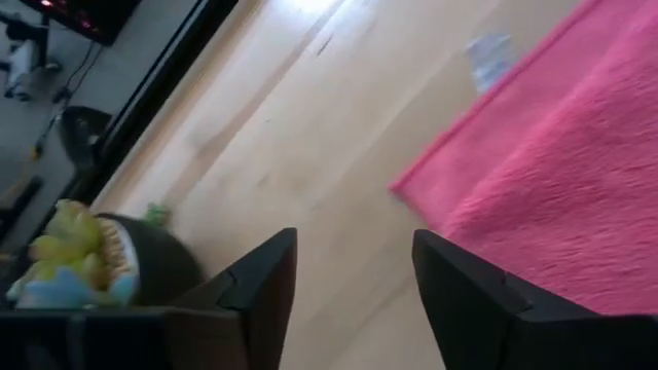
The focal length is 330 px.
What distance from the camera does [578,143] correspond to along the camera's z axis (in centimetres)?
13.9

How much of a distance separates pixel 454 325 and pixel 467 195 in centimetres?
9.0

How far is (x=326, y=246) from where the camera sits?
0.187 meters

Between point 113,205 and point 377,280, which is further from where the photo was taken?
point 113,205

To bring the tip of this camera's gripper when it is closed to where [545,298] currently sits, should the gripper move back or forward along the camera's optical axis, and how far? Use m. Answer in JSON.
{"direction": "back", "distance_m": 0.047}

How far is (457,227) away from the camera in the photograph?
15.5 centimetres

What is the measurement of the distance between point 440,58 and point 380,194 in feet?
0.258

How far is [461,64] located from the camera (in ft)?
0.554

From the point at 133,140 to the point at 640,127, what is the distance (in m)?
0.343

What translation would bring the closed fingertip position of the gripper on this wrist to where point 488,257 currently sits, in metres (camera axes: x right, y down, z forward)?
(0.060, 0.012, 0.037)

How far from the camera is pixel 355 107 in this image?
194mm

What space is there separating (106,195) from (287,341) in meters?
0.231

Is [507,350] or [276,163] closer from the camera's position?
[507,350]

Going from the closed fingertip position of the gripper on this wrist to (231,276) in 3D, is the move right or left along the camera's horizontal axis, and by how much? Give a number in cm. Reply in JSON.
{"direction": "left", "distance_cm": 3.1}

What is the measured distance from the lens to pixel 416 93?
0.582 feet

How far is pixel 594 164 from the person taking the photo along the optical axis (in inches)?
5.30

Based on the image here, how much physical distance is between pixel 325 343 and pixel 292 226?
67mm

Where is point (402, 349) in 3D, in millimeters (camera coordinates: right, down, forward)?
(33, 77, 157)

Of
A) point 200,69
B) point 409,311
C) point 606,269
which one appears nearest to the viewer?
point 606,269

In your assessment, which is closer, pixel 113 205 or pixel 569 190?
pixel 569 190

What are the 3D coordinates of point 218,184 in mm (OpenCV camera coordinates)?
(-81, -3, 236)

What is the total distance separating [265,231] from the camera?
0.209 m

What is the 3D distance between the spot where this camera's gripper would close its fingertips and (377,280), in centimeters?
6.7

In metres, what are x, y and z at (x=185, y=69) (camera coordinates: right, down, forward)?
(-0.124, -0.101, 0.280)

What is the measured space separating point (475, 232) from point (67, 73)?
283.5 cm

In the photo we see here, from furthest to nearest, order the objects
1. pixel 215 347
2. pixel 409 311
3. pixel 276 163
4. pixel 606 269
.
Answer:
pixel 276 163 → pixel 409 311 → pixel 606 269 → pixel 215 347

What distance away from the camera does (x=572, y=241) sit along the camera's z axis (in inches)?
5.25
